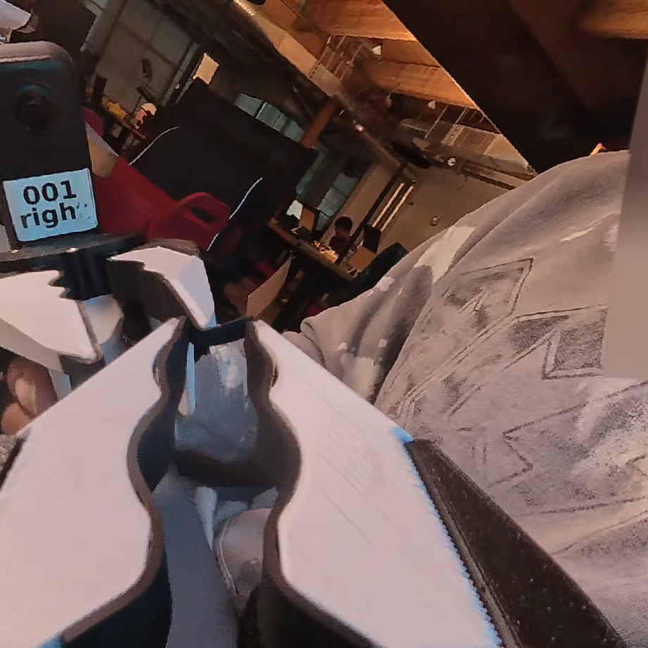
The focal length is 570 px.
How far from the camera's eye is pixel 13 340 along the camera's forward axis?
0.161m

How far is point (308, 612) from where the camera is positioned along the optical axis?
0.216 feet

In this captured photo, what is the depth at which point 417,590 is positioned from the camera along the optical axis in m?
0.071

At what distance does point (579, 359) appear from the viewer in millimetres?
285

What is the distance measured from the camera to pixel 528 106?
503.3 centimetres

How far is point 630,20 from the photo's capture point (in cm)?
442.6

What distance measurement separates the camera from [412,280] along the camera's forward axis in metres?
0.425

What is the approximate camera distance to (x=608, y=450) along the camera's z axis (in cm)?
24.8

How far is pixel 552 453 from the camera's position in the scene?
0.261 metres
